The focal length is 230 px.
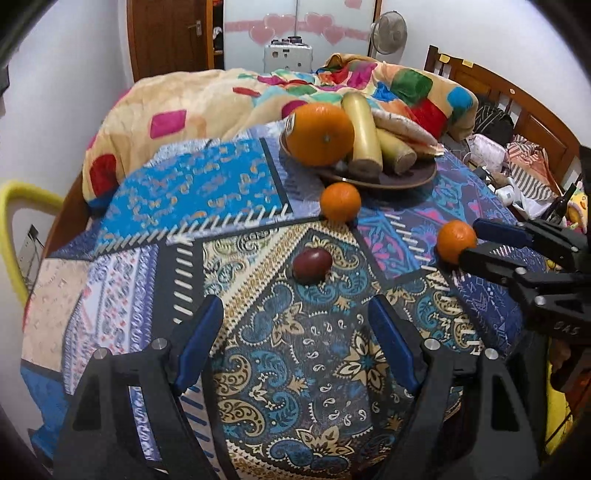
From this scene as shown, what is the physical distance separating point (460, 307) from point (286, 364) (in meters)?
0.130

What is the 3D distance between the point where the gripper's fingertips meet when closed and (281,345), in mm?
30

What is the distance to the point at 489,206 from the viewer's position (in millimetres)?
220

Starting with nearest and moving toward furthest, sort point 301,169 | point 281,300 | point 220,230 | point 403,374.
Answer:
point 403,374
point 281,300
point 220,230
point 301,169

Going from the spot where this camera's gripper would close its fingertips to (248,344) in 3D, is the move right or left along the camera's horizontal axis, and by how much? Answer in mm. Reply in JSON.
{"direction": "left", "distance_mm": 27}

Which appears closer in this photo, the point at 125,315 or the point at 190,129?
the point at 125,315

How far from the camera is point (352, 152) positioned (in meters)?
0.200

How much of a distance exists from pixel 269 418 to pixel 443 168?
352 mm

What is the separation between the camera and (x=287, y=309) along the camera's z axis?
0.442 feet

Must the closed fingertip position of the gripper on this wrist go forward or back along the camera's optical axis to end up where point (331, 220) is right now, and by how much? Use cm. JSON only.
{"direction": "forward", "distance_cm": 4.8}

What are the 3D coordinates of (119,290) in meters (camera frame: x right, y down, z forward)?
(-0.136, 0.040, 0.132)

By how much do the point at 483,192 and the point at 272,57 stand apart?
1.651 meters

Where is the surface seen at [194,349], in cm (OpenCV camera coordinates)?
(-3.9, 4.2, 7.3)

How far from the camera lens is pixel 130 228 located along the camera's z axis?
0.176 metres

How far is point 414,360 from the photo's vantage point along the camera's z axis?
6.3 centimetres

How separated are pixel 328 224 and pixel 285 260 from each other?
0.050 metres

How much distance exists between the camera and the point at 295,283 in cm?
14.8

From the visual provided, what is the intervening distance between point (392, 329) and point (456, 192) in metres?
0.242

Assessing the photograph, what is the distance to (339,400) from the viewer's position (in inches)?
3.79

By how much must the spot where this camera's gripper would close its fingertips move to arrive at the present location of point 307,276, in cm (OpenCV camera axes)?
(0.7, -1.0, 1.3)

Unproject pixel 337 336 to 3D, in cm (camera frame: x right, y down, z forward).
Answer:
(2.4, 5.8, 12.3)

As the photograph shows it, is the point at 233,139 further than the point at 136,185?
Yes

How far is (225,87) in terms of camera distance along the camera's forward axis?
52.7 centimetres

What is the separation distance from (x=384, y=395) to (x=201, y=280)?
13.7 centimetres

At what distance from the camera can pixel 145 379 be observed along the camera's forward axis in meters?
0.049

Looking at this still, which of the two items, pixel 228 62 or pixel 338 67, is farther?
pixel 228 62

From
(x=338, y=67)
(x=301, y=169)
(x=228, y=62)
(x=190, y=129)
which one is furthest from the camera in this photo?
(x=228, y=62)
